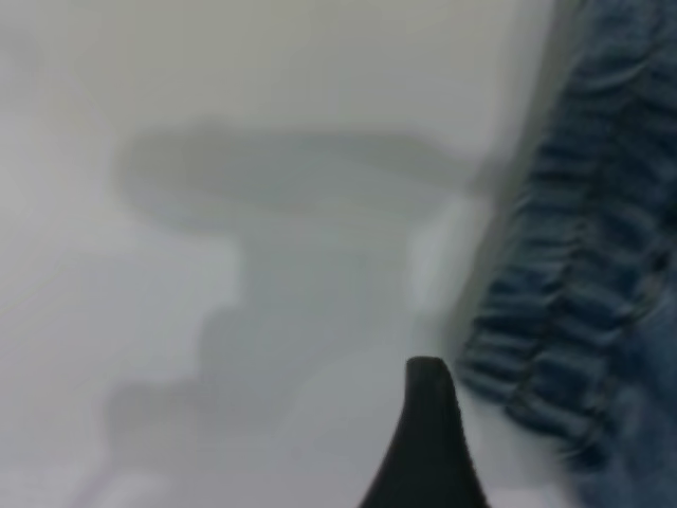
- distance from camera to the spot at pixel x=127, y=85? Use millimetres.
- About 182 millimetres.
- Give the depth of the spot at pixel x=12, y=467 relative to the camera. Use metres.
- Maybe 0.192 metres.
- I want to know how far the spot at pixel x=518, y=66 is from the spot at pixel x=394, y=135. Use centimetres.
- Approximately 4.3 centimetres.
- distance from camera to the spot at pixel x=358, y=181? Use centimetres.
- It's about 19.7 centimetres away.
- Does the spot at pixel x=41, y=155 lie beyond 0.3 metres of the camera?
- Nope
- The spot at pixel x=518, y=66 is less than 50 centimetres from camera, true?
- Yep
